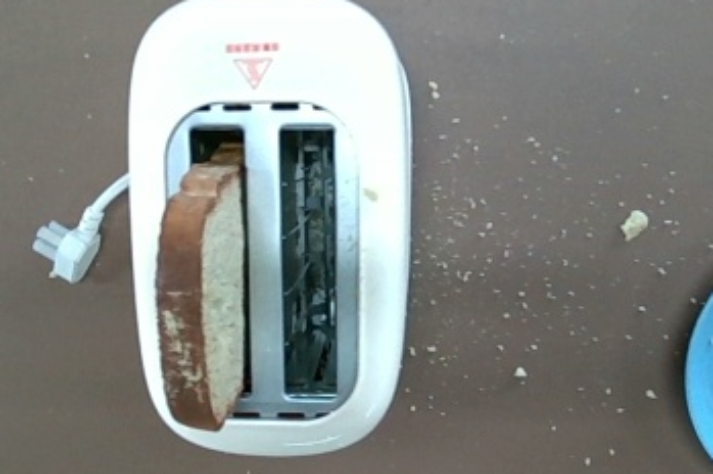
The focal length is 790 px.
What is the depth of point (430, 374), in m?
0.541
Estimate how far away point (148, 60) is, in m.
0.355
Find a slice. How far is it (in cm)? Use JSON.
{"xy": [203, 248], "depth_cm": 30.6}
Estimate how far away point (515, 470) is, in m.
0.551
